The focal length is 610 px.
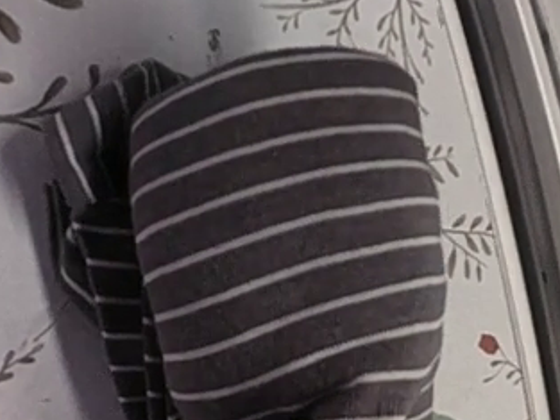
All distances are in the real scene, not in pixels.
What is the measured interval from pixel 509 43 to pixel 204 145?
156 millimetres

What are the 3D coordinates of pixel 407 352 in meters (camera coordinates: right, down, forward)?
(0.018, 0.021, 0.086)

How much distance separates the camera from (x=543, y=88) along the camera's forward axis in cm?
20.0

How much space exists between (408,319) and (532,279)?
0.145m

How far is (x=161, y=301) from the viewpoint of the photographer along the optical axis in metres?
0.096

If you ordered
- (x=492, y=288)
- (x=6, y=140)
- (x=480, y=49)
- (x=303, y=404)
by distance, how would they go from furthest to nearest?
(x=480, y=49), (x=492, y=288), (x=6, y=140), (x=303, y=404)

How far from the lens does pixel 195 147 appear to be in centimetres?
9.2

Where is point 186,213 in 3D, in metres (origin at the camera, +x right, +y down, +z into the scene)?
(-0.014, 0.001, 0.092)

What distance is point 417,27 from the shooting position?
0.171 m

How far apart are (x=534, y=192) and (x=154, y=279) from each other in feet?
0.535

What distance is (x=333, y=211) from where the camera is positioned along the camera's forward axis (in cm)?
8.7

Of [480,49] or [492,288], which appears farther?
[480,49]

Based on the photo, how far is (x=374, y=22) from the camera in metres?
0.163

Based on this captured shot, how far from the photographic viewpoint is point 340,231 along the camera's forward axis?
0.087m

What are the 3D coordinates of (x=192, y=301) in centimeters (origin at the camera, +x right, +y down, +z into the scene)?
(-1.3, 1.4, 9.2)

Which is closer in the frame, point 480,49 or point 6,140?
point 6,140

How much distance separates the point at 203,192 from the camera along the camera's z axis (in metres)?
0.091

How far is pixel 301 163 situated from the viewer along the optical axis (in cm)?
8.8

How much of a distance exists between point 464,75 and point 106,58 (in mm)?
110

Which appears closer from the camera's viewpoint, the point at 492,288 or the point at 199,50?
the point at 199,50

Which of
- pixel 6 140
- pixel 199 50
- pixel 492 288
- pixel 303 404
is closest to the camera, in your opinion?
pixel 303 404

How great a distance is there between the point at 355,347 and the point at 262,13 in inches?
3.61

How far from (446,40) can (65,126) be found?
0.121 meters
